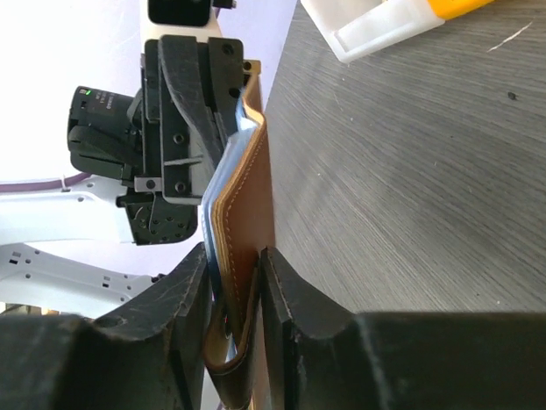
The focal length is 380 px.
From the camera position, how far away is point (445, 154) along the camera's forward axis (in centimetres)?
25.3

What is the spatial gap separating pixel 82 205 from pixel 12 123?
16.45 inches

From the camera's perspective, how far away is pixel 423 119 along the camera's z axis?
0.28 metres

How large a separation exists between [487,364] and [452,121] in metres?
0.25

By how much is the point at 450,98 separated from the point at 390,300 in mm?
144

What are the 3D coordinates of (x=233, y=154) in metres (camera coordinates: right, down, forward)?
(-0.013, -0.017, 0.127)

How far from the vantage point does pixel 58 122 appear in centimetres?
62.8

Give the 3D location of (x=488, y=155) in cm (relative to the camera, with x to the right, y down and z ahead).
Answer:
(12.1, -2.8, 22.3)

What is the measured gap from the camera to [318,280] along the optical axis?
381 millimetres

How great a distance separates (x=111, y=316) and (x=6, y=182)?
35.6 centimetres

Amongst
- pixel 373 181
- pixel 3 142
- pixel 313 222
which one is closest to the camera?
pixel 373 181

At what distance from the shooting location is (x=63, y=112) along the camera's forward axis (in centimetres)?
62.1

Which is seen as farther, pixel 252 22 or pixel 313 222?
pixel 252 22

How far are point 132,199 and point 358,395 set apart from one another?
1.068 feet

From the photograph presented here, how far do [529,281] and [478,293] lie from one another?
0.096 ft

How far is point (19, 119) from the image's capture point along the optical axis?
2.014 ft

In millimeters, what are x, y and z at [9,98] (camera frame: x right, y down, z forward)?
(-440, -177, 596)

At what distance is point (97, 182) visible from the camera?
34.0cm

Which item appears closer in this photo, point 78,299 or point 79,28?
point 78,299

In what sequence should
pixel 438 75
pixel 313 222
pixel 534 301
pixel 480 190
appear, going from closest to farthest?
pixel 534 301
pixel 480 190
pixel 438 75
pixel 313 222

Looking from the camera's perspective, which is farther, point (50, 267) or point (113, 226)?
point (50, 267)

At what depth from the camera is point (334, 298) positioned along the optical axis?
0.35 m

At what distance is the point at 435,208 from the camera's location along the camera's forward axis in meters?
0.25
